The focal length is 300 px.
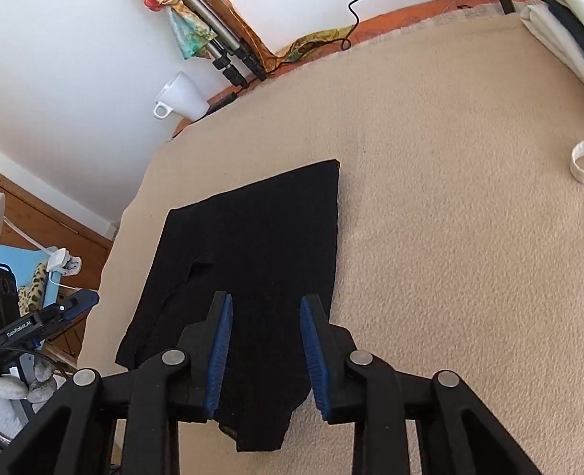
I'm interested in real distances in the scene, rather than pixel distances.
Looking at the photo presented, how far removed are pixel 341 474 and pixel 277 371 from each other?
86mm

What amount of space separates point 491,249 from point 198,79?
60.8 cm

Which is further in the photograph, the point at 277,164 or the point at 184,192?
the point at 184,192

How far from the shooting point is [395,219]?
197 millimetres

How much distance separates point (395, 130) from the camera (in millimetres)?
229

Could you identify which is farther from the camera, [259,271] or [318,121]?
[318,121]

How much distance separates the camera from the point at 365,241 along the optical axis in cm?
20.4

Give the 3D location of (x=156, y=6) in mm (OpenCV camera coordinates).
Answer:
(-192, -345, 304)

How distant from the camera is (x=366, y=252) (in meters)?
0.200

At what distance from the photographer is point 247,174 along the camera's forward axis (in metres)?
0.326

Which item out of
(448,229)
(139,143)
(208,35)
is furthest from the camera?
(139,143)

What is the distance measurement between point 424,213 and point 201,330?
15.9 cm

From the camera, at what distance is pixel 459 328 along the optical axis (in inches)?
5.62

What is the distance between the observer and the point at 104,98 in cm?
61.8

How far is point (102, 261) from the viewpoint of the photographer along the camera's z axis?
143.4cm

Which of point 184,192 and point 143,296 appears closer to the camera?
point 143,296

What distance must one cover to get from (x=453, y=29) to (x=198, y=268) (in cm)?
38.6

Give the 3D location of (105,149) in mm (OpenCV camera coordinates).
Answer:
(-641, -305, 847)

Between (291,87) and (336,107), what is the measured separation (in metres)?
0.107

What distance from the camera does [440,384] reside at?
6.5 cm

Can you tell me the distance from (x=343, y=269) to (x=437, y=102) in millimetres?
164

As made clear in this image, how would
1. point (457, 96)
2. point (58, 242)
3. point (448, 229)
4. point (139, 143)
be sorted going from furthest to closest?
1. point (58, 242)
2. point (139, 143)
3. point (457, 96)
4. point (448, 229)

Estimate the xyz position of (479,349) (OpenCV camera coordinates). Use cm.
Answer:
(10.4, 6.1, 13.0)
